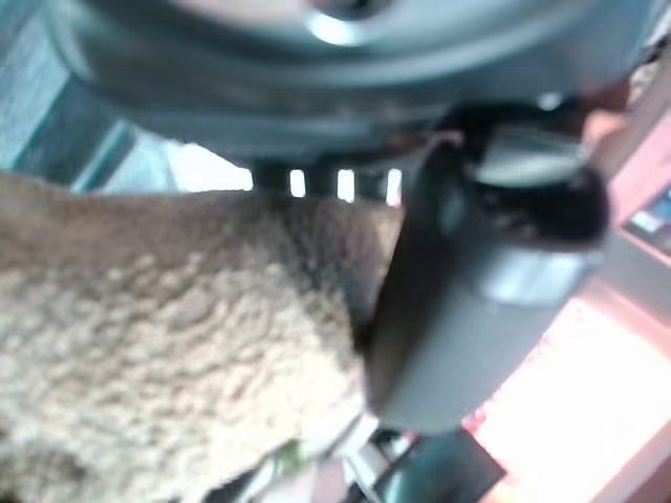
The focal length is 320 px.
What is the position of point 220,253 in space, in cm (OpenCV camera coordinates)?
(-3.5, -0.3, 8.3)

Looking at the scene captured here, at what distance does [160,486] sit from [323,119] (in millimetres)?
96

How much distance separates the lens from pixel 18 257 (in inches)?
2.65

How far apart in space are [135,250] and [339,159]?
0.054m

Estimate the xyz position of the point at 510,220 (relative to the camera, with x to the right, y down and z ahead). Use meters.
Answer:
(0.027, -0.007, 0.054)

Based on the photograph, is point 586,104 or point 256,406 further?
point 256,406

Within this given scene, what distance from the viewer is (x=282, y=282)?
0.086m

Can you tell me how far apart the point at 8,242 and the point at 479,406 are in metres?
0.117

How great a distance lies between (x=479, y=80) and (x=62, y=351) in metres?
0.100

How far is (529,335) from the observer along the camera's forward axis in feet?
0.206

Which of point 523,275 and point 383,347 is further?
point 383,347

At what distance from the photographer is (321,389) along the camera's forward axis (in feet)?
0.289

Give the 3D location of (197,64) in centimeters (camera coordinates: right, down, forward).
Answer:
(-2.6, -3.3, 5.3)

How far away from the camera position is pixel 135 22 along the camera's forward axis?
4.2cm

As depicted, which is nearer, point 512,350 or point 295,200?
point 512,350

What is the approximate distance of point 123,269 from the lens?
2.92 inches

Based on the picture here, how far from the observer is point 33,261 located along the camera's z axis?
0.068 metres

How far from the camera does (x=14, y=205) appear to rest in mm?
74

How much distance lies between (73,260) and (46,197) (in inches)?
0.99

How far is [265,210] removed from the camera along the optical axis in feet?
0.292

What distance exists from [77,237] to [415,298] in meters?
0.082
